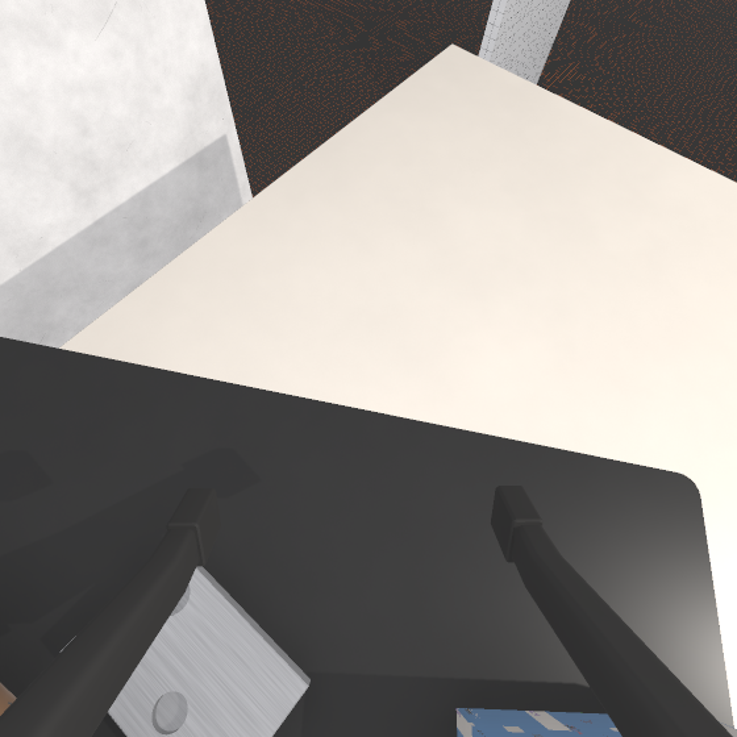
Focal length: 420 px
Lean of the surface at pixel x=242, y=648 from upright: 90 deg
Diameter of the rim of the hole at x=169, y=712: 13 millimetres
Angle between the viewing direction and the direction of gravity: 25 deg
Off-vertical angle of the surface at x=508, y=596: 90 deg
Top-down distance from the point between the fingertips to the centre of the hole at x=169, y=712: 91 millimetres
